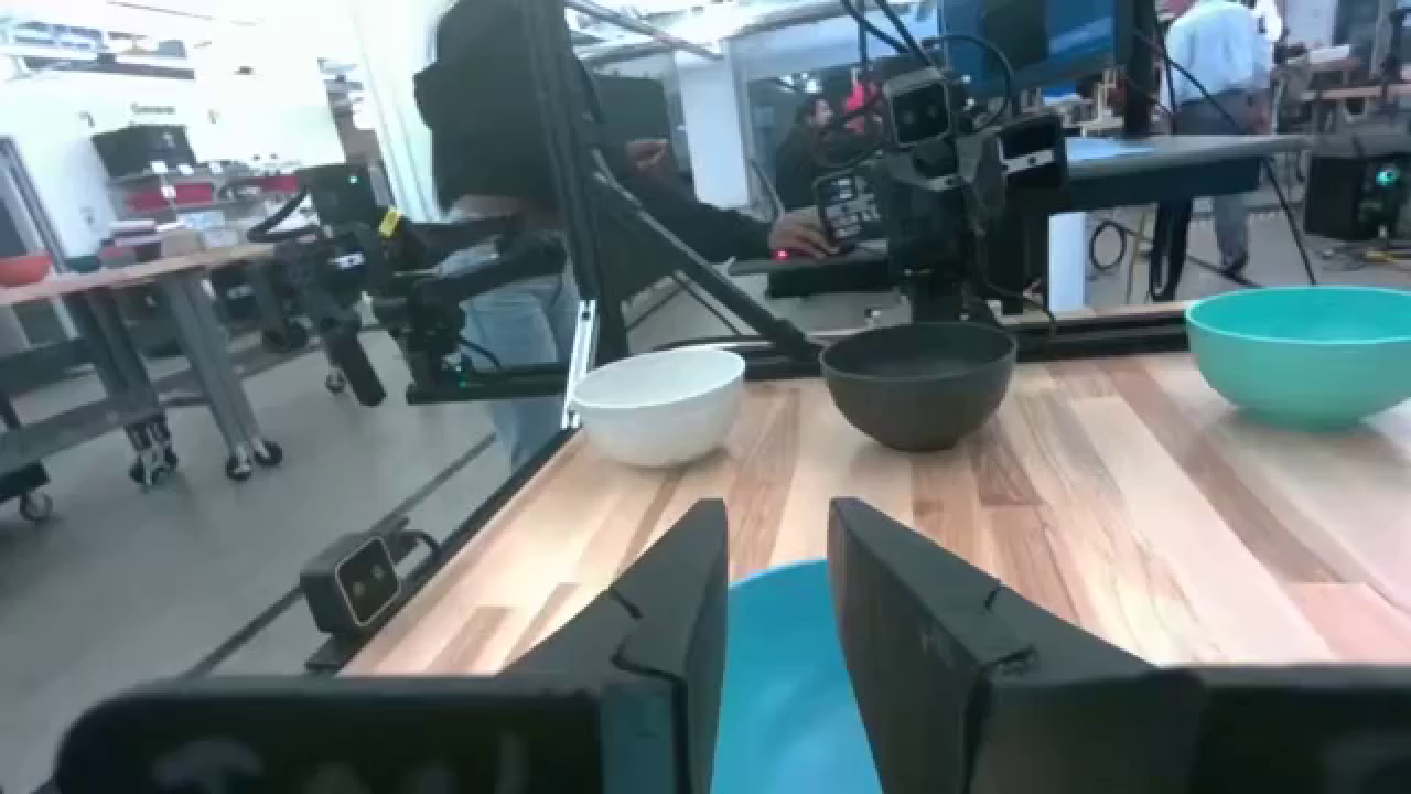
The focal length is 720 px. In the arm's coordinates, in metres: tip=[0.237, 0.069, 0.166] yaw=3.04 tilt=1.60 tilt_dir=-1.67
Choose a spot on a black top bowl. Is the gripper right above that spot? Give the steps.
Black top bowl: pixel (938, 400)
Spot straight below the gripper: below the picture
Gap right in the picture: about 0.137 m
Gap up in the picture: about 0.382 m
Picture right, in the arm's axes = (cos(yaw), sin(yaw)) = (cos(3.04), sin(3.04)) = (-0.995, 0.101)
Picture up, in the arm's axes = (-sin(yaw), cos(yaw)) = (-0.101, -0.995)
Move = gap right * picture right + gap up * picture up = 0.137 * (-0.995, 0.101) + 0.382 * (-0.101, -0.995) = (-0.175, -0.366) m
New position = tip + move = (0.237, 0.069) + (-0.175, -0.366) = (0.062, -0.297) m
Length of the move = sqrt((-0.175)^2 + (-0.366)^2) = 0.406 m
Lined up (within 0.02 m)? 0.406 >= 0.02, so no
